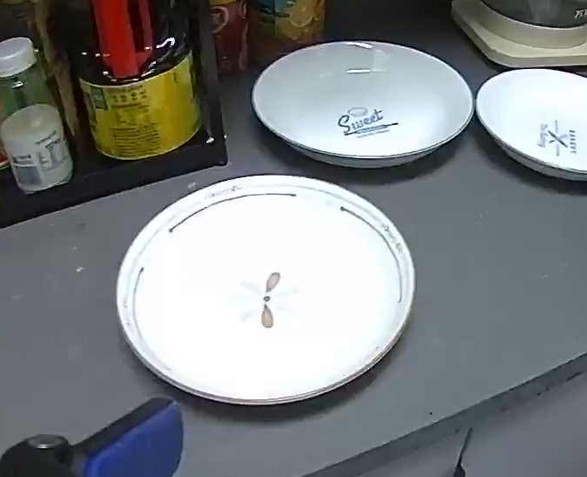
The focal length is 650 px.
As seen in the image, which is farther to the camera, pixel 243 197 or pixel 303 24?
pixel 303 24

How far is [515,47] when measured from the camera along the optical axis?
673 mm

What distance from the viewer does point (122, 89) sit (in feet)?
1.629

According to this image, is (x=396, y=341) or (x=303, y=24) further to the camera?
(x=303, y=24)

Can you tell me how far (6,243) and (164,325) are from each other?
189 millimetres

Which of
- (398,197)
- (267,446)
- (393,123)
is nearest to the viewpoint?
(267,446)

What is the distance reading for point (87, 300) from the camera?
46.7 centimetres

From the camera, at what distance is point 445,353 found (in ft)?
1.383

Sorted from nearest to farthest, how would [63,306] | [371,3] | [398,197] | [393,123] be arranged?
[63,306] → [398,197] → [393,123] → [371,3]

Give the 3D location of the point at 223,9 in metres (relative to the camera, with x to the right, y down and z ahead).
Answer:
(-0.075, -0.229, 0.627)

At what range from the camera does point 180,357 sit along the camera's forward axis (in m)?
0.408

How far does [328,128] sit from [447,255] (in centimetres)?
18.2

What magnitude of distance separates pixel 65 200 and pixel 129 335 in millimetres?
194

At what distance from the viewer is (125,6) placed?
0.455 meters

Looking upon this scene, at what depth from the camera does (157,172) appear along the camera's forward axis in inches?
21.86

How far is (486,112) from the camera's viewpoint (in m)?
0.576

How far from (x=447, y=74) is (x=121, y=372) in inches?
16.16

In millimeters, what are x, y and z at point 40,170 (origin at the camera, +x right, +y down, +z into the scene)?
(-216, -57, 523)

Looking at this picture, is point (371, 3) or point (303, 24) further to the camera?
point (371, 3)

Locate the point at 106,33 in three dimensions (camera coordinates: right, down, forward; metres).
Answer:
(-0.146, -0.154, 0.465)

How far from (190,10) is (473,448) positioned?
0.414 meters

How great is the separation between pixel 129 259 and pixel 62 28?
209 millimetres

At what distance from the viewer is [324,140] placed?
0.587 metres
